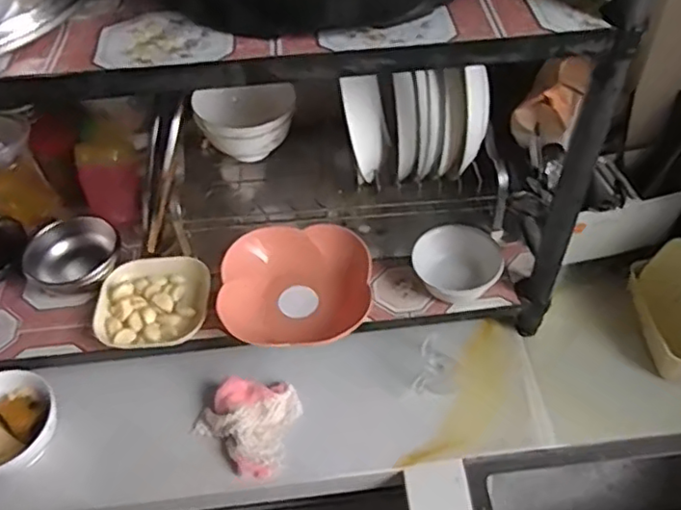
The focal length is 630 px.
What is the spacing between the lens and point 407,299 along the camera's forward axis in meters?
0.814

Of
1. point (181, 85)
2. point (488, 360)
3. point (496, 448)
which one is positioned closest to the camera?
point (181, 85)

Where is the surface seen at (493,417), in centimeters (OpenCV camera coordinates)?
(19.2, 20.3, 78.5)

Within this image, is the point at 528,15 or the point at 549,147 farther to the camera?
the point at 549,147

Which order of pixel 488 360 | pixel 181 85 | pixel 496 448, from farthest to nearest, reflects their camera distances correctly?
pixel 488 360 > pixel 496 448 > pixel 181 85

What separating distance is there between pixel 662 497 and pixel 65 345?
0.836 m

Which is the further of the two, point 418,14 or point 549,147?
point 549,147

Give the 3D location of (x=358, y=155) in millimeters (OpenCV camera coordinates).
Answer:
(23, -125, 789)

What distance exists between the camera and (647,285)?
824 mm

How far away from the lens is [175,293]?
2.672 feet

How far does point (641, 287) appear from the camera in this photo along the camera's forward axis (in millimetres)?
832

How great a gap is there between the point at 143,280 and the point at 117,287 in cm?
3.4

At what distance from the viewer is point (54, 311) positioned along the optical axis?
0.819m

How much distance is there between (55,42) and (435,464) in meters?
0.592

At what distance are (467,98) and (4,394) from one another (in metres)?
0.676

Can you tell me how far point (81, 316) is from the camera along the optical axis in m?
0.808

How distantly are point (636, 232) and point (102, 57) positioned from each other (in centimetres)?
68.4

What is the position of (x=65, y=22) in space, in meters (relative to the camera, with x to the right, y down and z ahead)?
(-0.230, -0.195, 0.533)

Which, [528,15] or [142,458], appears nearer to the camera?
[528,15]

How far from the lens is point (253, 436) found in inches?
29.65

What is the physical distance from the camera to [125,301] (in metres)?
0.799

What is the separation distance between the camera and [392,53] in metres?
0.497

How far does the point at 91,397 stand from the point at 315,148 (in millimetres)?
480
